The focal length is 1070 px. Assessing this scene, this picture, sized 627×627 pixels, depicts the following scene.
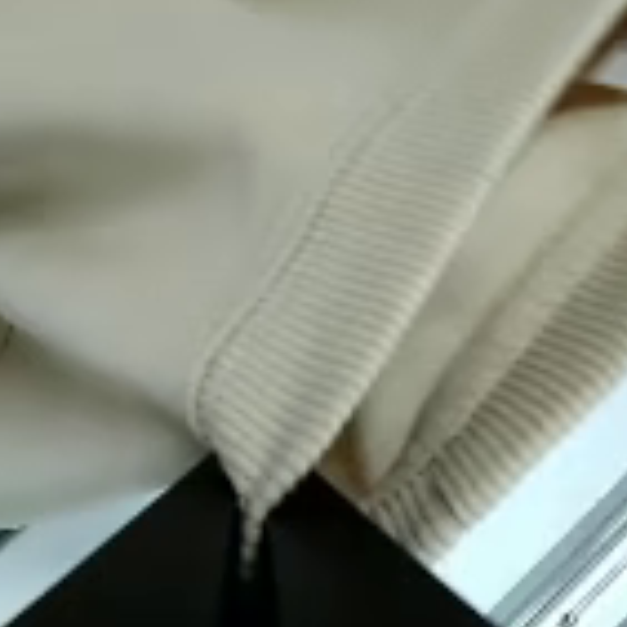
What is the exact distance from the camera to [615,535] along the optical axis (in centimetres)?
53.3

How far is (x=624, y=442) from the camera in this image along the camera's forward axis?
52.9 centimetres

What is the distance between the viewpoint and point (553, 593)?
1.717 ft

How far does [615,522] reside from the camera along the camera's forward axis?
534 millimetres

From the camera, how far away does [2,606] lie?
0.421m

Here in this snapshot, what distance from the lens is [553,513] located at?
52.1 cm

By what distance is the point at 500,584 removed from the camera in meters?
0.515

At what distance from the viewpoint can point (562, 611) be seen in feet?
1.717

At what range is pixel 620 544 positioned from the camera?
53.2cm
